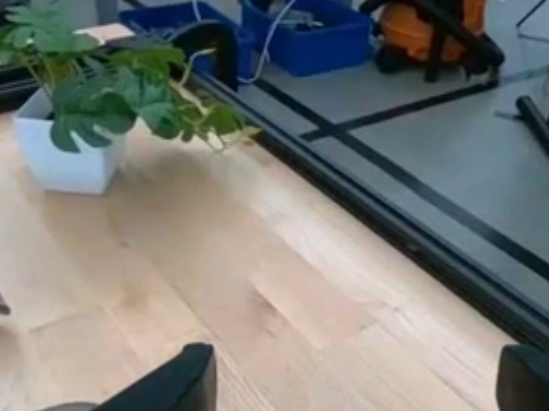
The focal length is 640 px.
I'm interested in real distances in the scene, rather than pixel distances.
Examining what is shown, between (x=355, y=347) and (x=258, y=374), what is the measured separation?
6.2 centimetres

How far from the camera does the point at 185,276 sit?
1.430ft

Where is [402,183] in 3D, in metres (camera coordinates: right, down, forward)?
(0.412, -0.066, 2.051)

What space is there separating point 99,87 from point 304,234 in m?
0.176

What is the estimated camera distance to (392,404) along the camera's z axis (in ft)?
1.140

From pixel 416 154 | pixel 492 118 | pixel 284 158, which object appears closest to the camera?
pixel 284 158

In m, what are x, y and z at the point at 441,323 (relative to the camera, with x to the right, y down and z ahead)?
(0.108, 0.076, 0.401)

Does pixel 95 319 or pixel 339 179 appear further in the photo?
pixel 339 179

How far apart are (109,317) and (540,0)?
387.2 centimetres

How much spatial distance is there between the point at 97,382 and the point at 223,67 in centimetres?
43.2

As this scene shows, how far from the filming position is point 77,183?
1.664ft

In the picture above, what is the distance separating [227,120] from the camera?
21.73 inches

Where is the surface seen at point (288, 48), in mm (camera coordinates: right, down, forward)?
(58, -631, 2646)

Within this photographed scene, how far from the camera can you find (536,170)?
214.8 cm

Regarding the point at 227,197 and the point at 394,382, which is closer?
the point at 394,382

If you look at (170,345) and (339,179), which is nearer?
(170,345)

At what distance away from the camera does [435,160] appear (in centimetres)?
218.8

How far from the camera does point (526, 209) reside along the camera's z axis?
195.5cm

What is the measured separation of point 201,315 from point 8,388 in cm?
11.9

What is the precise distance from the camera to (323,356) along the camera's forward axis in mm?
376

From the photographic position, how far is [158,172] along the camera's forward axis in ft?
1.782

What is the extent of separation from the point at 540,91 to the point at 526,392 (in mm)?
2848

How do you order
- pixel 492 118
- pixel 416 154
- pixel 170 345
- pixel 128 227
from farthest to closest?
pixel 492 118
pixel 416 154
pixel 128 227
pixel 170 345
